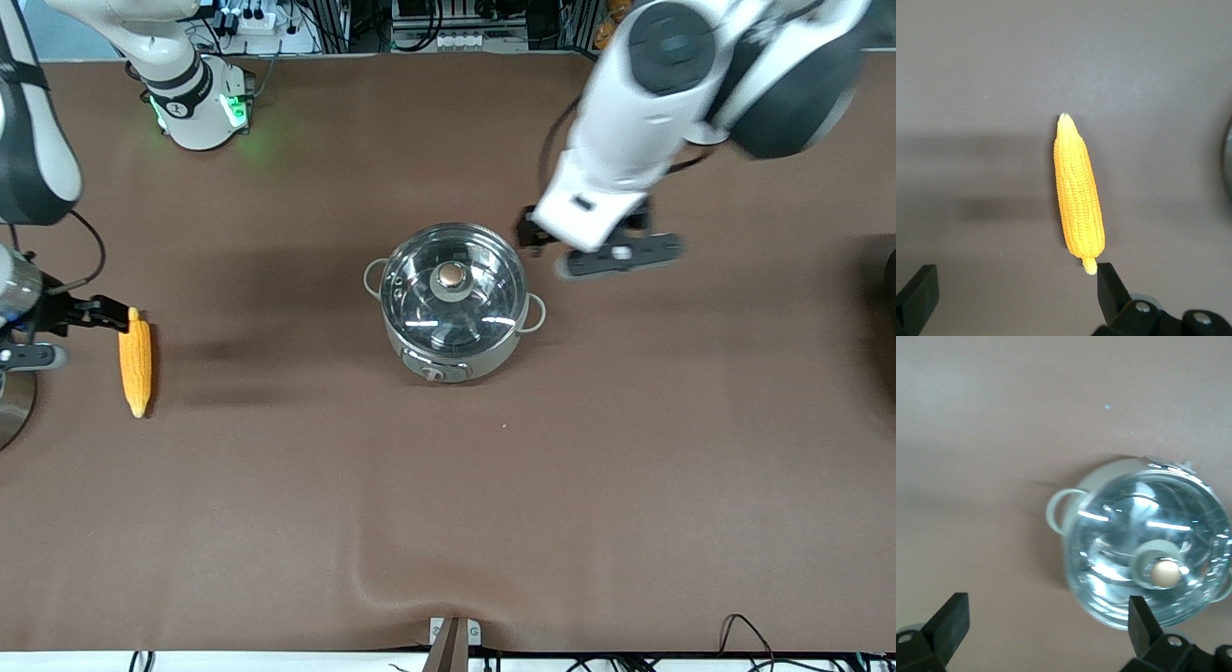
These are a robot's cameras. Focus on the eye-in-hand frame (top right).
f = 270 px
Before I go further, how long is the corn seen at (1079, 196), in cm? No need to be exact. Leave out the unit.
21
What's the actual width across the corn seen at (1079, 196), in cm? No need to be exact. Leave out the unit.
5
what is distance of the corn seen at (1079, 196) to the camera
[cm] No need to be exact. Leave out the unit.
32
